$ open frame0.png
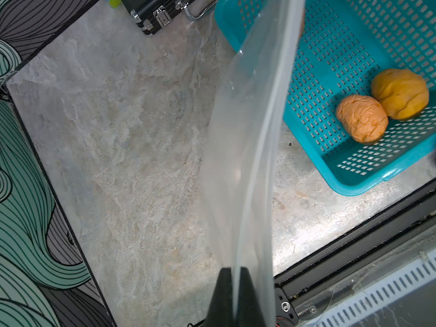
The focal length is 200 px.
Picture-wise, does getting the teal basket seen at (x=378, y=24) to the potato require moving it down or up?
down
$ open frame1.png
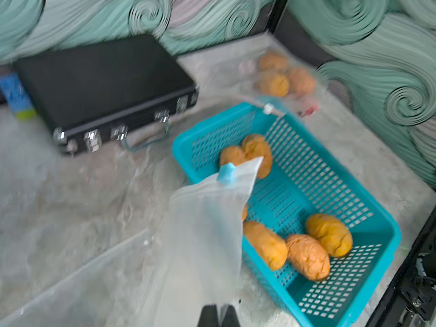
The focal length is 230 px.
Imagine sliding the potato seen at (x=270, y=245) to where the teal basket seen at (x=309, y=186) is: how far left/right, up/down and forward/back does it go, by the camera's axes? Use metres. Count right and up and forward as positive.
[0.109, 0.088, 0.111]
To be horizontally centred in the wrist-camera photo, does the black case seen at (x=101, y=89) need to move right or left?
right
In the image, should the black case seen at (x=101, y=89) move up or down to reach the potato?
down
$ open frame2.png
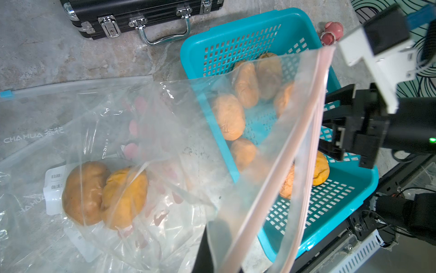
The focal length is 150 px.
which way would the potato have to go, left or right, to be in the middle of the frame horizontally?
right
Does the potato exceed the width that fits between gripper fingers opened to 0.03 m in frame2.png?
yes
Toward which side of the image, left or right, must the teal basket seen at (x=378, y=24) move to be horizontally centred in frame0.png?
left
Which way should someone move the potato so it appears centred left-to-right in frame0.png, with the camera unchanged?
left
